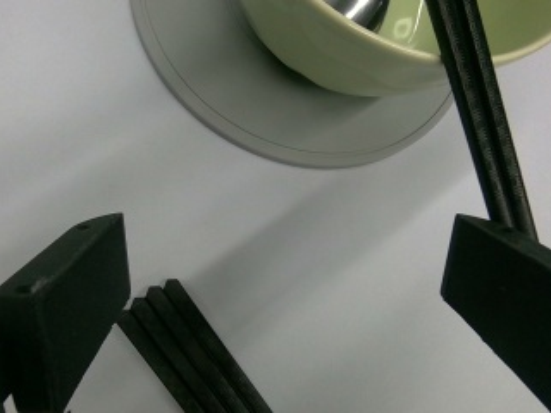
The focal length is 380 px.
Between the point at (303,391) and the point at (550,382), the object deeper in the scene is the point at (303,391).
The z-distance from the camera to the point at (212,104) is 14.7 cm.
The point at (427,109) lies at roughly 17.2 cm from the camera.
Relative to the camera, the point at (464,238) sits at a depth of 8.9 cm.
